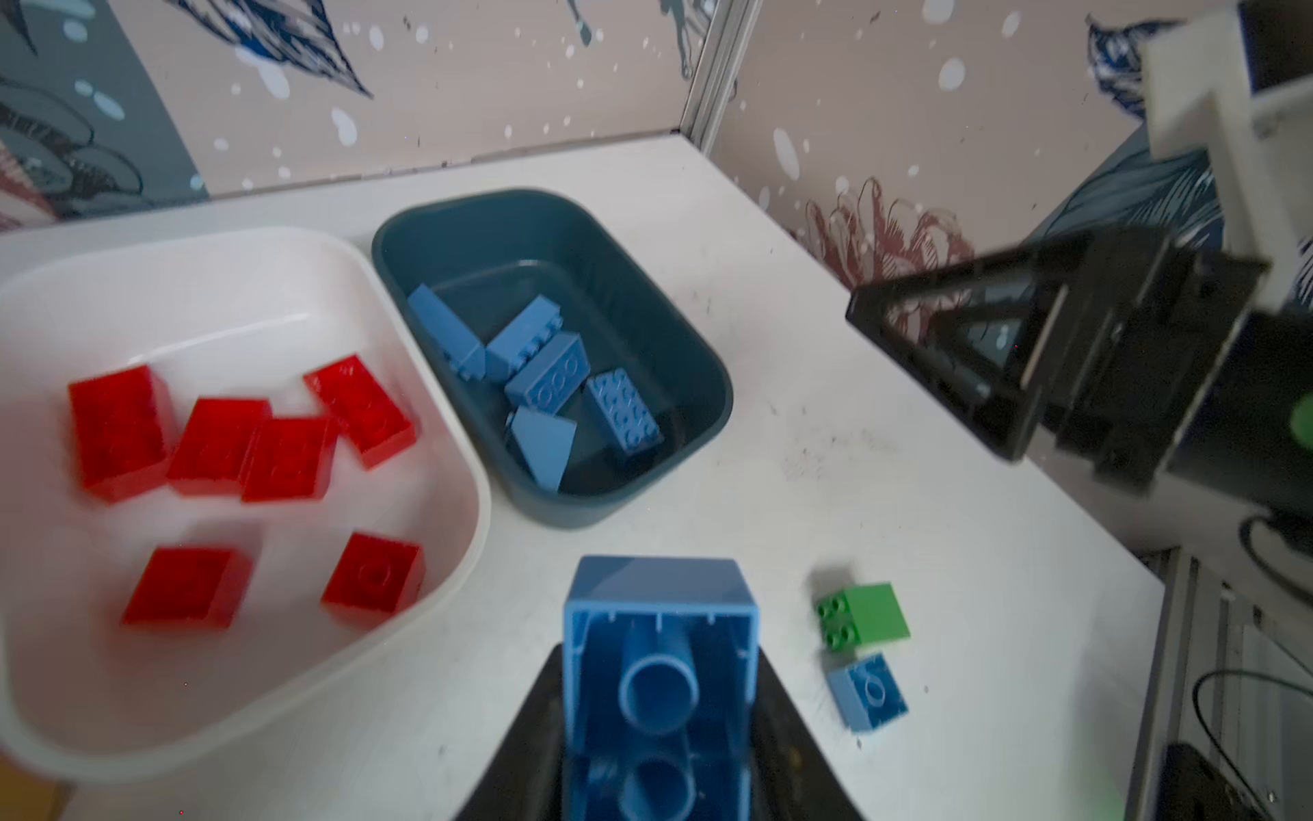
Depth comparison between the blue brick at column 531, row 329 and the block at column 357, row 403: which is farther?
The blue brick

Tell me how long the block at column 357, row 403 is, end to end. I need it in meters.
About 0.067 m

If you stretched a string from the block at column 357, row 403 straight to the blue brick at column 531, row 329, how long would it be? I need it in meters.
About 0.116 m

